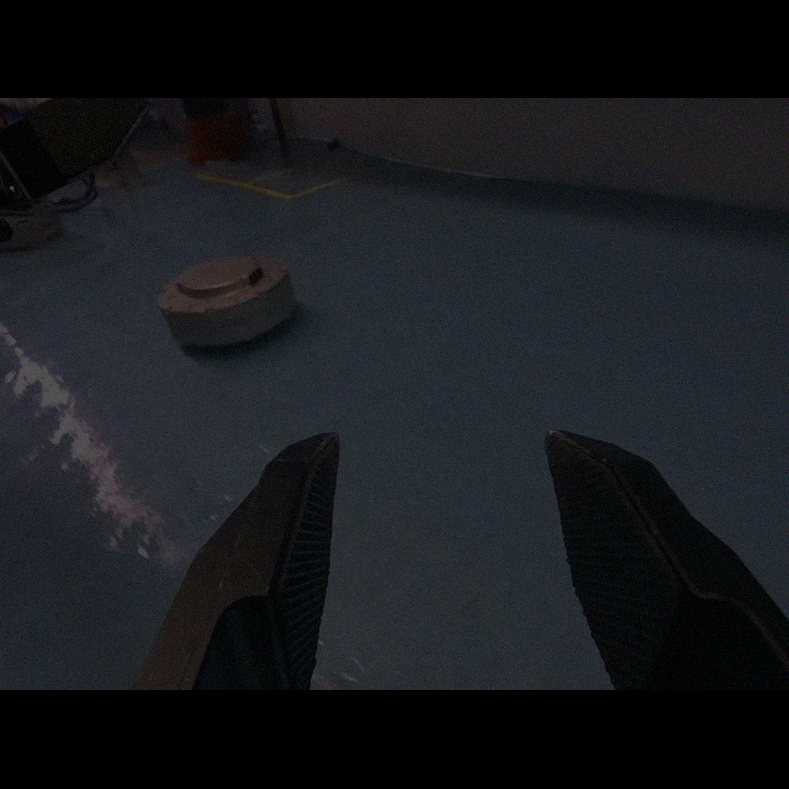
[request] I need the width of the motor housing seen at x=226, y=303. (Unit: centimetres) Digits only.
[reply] 10.2
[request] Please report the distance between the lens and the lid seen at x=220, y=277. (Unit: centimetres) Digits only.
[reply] 38.4
